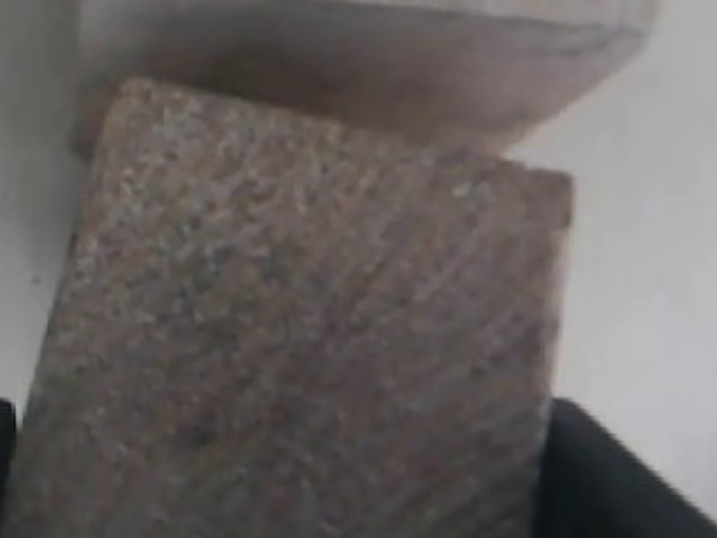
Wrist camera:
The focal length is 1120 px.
From this vantage point, how far off is point [509, 505]? No need to be exact. Say it as you would aloud. -> One hundred five millimetres
Quick one: depth of point [620, 427]? No need to be exact. Say it as you would aloud. -> One hundred seventy-two millimetres
Is point [677, 373] or is point [132, 384] the farther one from the camera? -> Point [677, 373]
How far into the scene is point [409, 427], counting from the camera? No need to be exact. Say it as you would aloud. -> One hundred seven millimetres
Compute the depth of point [182, 7] in camera coordinates. No need to be exact. Say it as you would aloud. -> One hundred five millimetres
